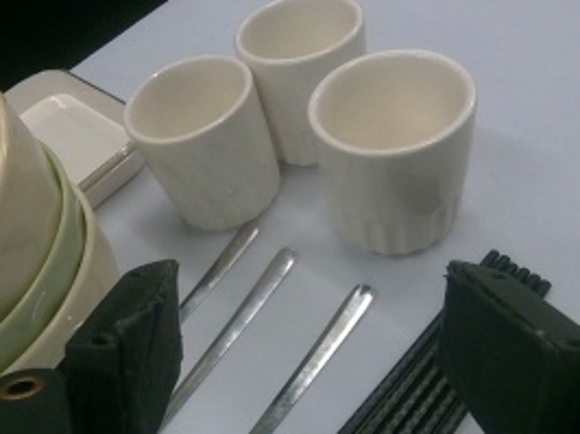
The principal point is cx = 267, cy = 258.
(1) Estimate the camera-relative 3D coordinates of the white cup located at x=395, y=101. Units: millimetres. Axes: x forward, y left, z up.
Solution: 208, -56, 70
